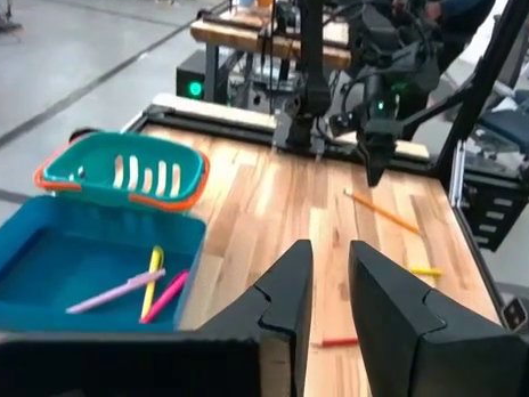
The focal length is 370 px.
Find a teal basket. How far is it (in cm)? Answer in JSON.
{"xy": [119, 169], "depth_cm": 68.8}
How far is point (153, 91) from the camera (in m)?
3.045
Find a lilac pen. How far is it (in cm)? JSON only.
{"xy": [136, 282], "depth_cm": 49.7}
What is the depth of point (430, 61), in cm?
61.6
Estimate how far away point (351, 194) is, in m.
0.804
